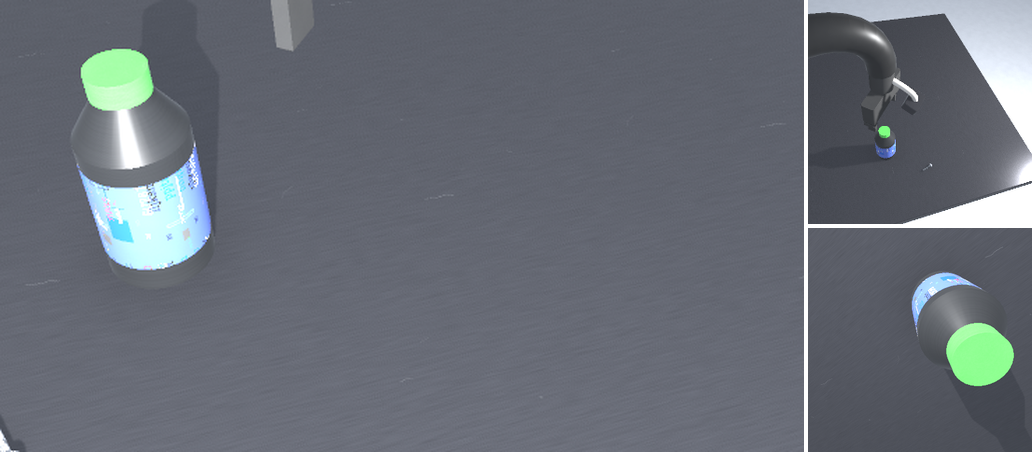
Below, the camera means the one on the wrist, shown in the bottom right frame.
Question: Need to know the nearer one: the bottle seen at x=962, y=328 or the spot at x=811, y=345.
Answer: bottle seen at x=962, y=328

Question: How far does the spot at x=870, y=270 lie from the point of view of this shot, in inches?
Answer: 7.9

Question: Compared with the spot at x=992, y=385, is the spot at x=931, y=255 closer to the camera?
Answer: yep

